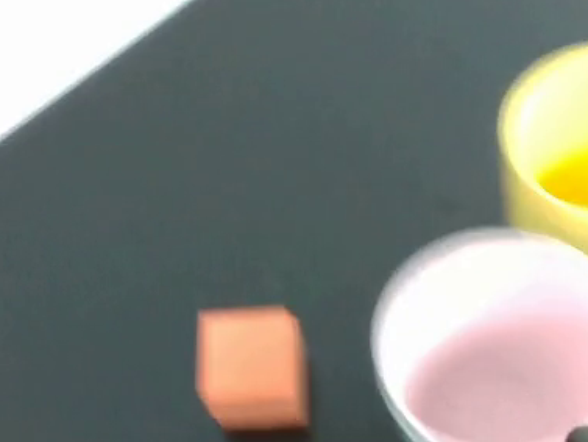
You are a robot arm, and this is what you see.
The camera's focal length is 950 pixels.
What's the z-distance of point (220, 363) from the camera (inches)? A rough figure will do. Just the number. 15
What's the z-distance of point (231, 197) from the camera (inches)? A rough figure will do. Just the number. 19
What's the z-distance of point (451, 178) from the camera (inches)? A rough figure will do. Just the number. 18
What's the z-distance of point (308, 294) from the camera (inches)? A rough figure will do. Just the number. 17
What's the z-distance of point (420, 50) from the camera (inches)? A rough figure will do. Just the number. 20
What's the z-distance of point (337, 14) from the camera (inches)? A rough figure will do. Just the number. 21
